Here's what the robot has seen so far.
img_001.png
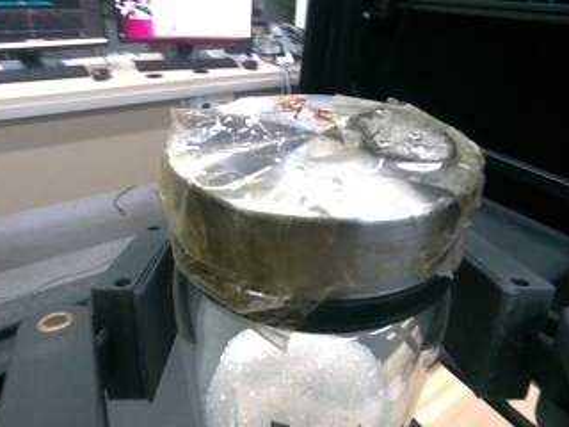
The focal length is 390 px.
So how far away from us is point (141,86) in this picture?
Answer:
Maybe 1.40 m.
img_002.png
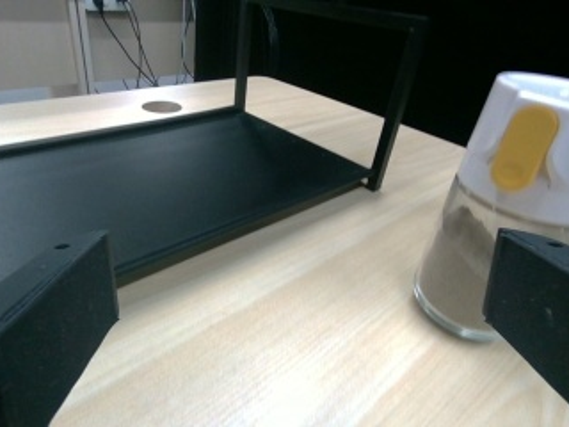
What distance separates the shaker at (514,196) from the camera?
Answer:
Roughly 0.16 m from the viewpoint.
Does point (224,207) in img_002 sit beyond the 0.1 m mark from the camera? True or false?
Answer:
True
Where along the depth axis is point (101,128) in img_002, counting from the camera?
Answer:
0.36 m from the camera.
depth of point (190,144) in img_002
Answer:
The camera is 0.36 m from point (190,144) in img_002.
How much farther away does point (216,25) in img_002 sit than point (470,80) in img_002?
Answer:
0.40 m.
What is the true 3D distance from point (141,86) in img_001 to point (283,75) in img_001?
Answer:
0.63 m or so.
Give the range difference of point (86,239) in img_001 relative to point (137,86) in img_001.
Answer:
Looks like 0.33 m.
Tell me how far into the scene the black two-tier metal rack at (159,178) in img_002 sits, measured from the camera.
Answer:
Looks like 0.30 m.
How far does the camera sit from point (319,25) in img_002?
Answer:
I'd say 1.27 m.
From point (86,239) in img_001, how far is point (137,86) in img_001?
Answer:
Looks like 0.76 m.
